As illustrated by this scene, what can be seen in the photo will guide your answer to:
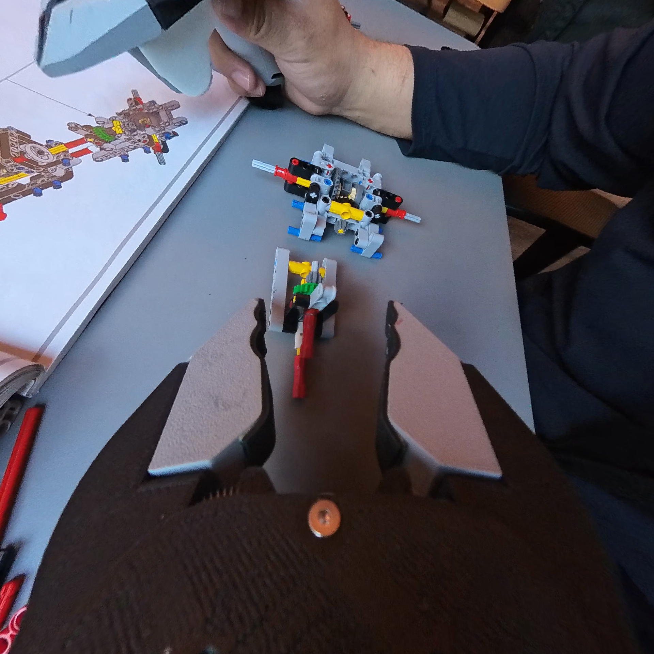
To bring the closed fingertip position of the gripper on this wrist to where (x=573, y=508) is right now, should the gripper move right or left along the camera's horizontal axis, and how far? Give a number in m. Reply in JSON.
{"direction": "right", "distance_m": 0.050}

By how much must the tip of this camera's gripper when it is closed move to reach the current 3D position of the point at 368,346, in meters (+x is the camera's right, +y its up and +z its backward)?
(0.028, -0.028, -0.030)

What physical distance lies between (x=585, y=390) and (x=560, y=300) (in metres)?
0.081

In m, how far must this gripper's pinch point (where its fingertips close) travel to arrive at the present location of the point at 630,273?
0.212

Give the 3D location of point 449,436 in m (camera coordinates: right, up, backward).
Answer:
(0.030, -0.027, -0.068)

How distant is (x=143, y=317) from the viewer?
15.0 cm

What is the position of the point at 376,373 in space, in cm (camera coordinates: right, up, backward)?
(3.2, -3.0, -17.6)

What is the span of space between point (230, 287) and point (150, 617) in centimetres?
14.9

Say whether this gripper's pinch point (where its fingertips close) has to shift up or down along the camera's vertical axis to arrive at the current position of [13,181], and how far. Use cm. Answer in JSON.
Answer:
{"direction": "up", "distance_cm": 6.6}

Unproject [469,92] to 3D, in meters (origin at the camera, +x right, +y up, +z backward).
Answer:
(0.128, 0.210, -0.246)

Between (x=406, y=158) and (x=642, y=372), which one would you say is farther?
(x=406, y=158)

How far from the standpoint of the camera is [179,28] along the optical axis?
150 millimetres

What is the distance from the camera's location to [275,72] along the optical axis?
21.9cm

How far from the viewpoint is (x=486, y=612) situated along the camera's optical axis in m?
0.040

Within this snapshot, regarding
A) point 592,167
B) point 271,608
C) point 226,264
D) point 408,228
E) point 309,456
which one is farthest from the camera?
point 592,167

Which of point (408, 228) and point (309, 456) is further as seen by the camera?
point (408, 228)

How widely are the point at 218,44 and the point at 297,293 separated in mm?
195

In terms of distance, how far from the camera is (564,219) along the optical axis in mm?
354

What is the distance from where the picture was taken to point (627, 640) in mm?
41

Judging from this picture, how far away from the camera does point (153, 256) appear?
0.538 feet

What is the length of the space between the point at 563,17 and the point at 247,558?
1208 millimetres

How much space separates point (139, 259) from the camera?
161 mm

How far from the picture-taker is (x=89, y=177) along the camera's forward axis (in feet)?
0.545

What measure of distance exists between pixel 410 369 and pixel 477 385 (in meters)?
0.020

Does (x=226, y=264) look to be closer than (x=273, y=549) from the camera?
No

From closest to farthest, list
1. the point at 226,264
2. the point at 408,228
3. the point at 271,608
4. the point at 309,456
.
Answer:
the point at 271,608
the point at 309,456
the point at 226,264
the point at 408,228

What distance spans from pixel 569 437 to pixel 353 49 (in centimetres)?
32.8
